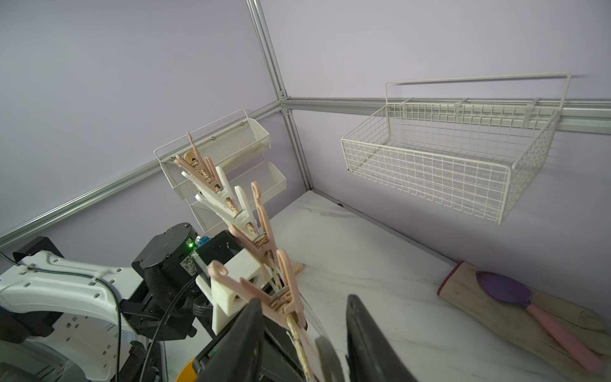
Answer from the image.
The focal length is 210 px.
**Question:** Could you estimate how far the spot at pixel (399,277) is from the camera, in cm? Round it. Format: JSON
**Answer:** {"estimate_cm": 58}

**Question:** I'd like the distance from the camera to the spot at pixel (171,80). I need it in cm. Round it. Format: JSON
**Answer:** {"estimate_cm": 65}

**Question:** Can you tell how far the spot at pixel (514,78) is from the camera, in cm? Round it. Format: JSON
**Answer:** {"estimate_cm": 32}

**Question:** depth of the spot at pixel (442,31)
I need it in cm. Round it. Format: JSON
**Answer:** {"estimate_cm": 36}

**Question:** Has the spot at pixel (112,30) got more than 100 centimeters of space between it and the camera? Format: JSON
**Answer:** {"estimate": false}

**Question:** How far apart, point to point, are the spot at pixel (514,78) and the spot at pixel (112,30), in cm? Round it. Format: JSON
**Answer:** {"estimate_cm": 87}

